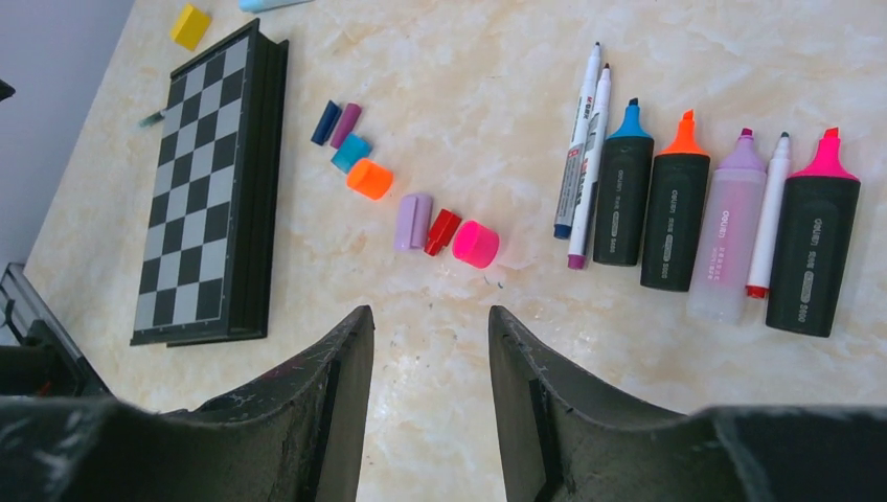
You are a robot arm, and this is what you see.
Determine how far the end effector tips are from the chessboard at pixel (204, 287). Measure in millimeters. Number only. 328
